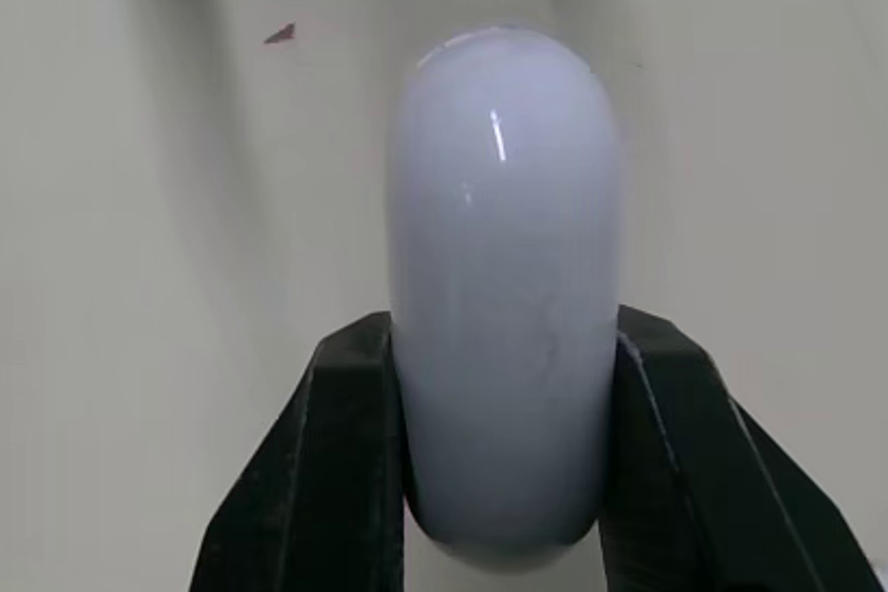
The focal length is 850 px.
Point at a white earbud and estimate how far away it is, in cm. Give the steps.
Pixel: (506, 143)
Edge pixels: (504, 29), (504, 562)
Size in pixels = 562 - 29 = 533 px
True size ≈ 4.9 cm
Distance from the camera = focal length * true size / size in pixels = 850 * 4.9 / 533 = 7.8 cm
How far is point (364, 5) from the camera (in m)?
0.173
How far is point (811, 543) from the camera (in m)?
0.062
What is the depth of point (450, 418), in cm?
7.4
